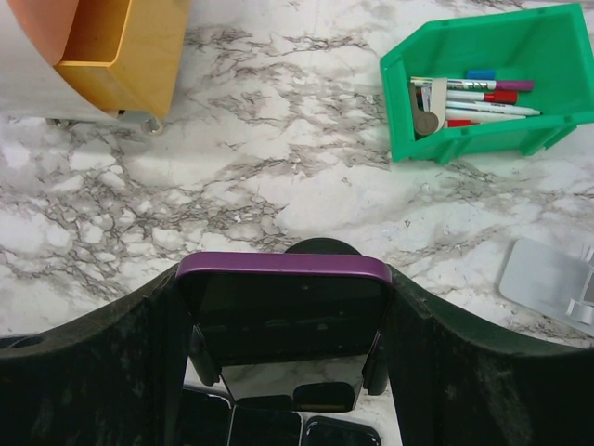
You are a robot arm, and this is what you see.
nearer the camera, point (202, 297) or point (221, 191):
Point (202, 297).
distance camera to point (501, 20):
34.2 cm.
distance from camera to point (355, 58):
43.4 cm.
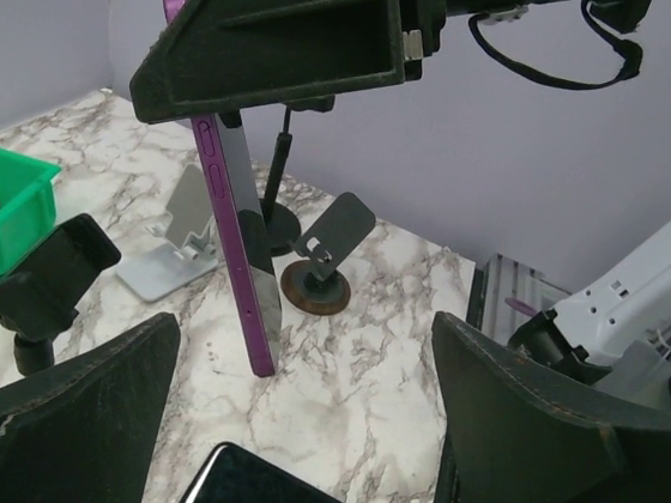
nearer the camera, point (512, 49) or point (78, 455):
Point (78, 455).
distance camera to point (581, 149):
66.3 cm.
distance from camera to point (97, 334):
47.0 cm.
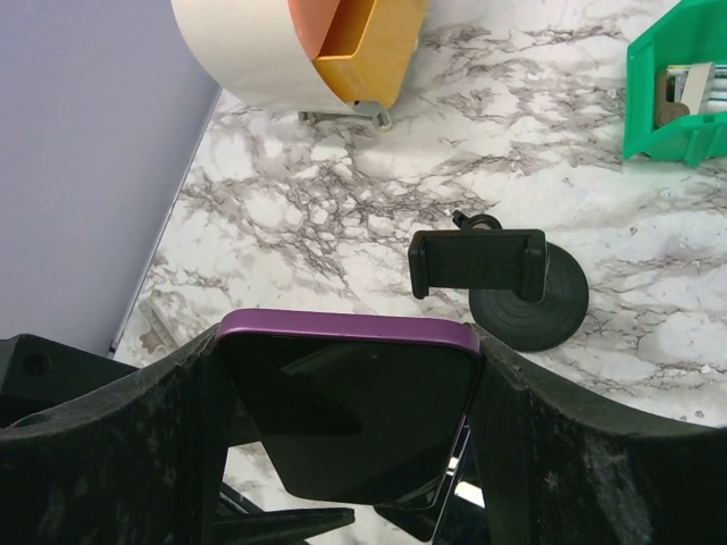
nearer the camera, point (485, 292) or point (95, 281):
Point (485, 292).
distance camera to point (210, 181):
70.4 cm.
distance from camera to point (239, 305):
61.4 cm.
